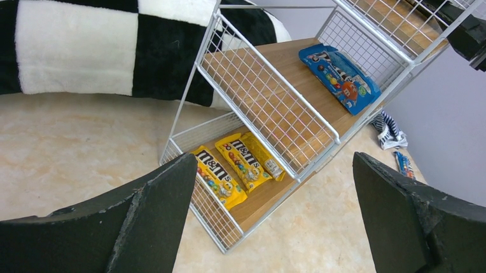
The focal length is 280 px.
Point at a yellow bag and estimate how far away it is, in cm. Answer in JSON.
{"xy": [231, 195], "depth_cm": 49.0}
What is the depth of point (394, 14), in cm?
20.4
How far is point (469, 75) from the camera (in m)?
0.89
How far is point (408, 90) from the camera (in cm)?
108.5
